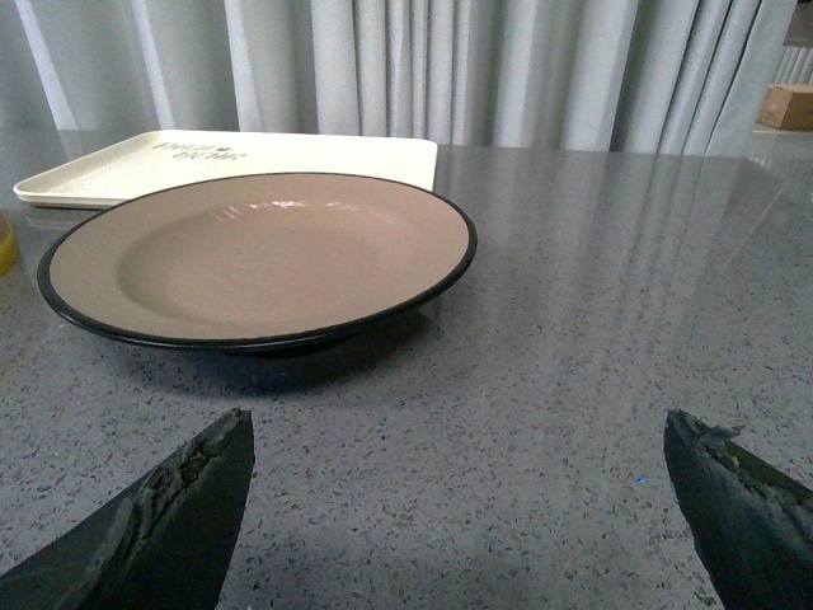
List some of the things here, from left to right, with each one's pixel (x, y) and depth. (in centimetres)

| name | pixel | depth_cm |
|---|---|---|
| yellow round object | [8, 244] | 35.2 |
| cream plastic tray | [135, 167] | 57.1 |
| brown plate with black rim | [276, 262] | 31.9 |
| white curtain | [675, 76] | 62.4 |

